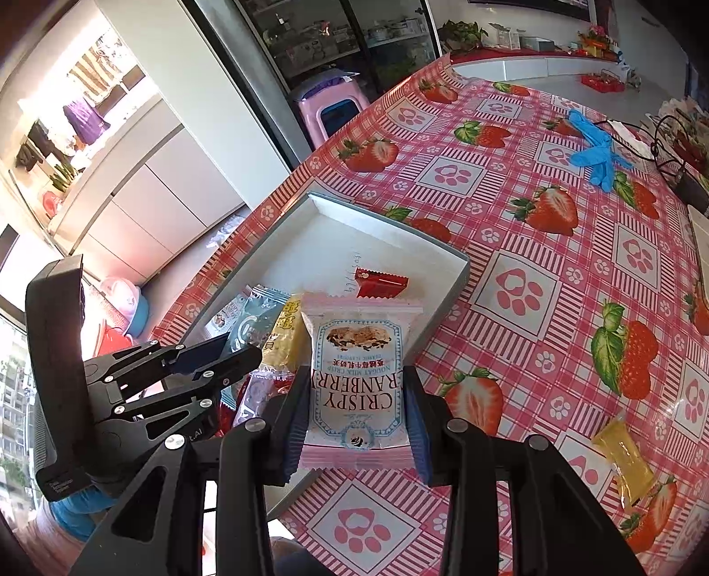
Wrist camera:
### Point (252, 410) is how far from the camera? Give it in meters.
0.214 metres

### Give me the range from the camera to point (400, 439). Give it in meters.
0.096 metres

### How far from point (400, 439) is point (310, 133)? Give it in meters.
1.240 metres

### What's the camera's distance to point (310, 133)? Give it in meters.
1.065 metres

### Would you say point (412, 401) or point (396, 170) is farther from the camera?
point (396, 170)

